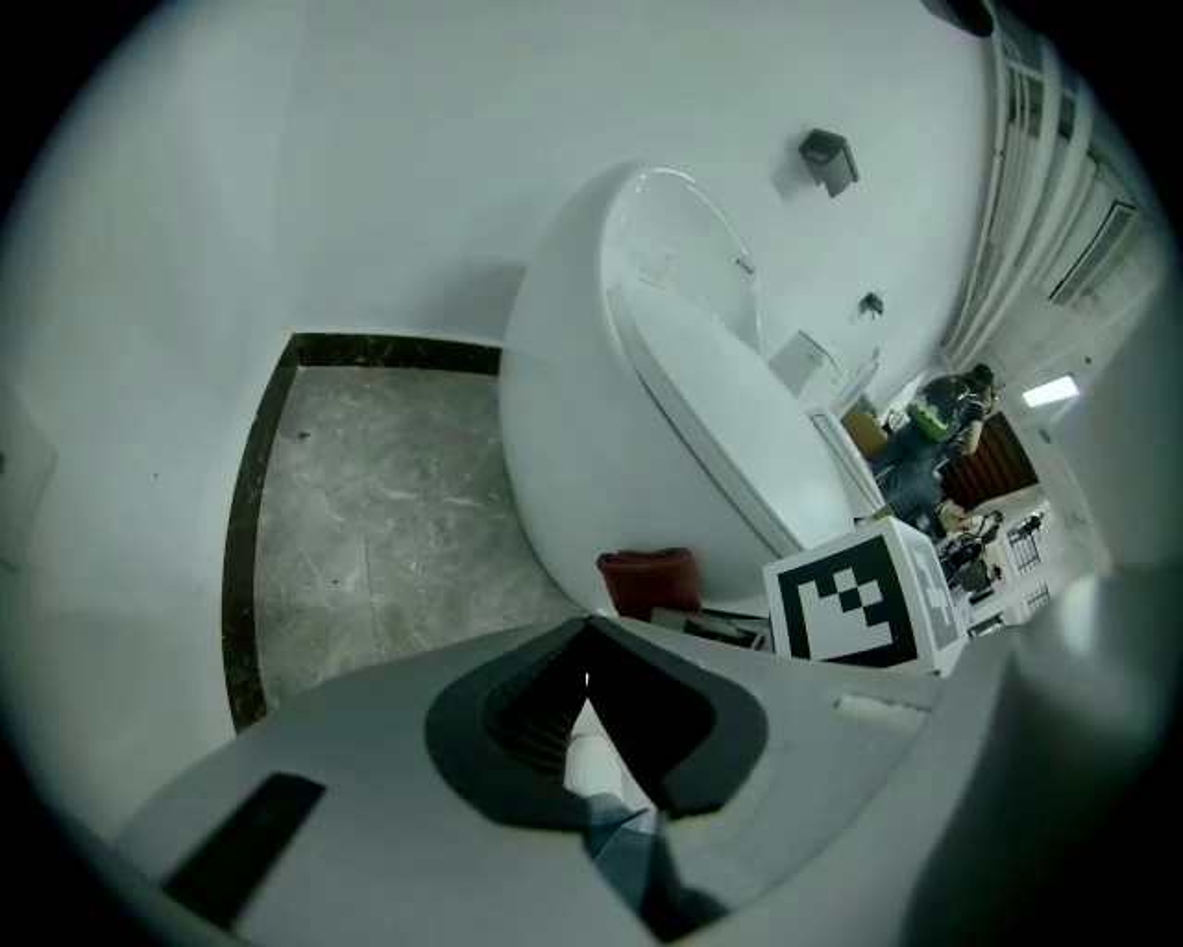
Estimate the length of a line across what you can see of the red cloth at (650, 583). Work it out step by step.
Real size ≈ 7.4 cm
Edges: (608, 589), (698, 578)
Size in the image = √((698 - 608)² + (589 - 578)²) = 91 px
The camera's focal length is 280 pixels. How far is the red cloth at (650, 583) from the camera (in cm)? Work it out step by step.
Distance = focal length · real size / size in the image = 280 · 7.4 / 91 = 22.8 cm
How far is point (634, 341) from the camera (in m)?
0.224
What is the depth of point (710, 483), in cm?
19.0
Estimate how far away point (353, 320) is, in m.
0.473
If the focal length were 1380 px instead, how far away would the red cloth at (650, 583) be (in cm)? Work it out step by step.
Distance = focal length · real size / size in the image = 1380 · 7.4 / 91 = 112.2 cm
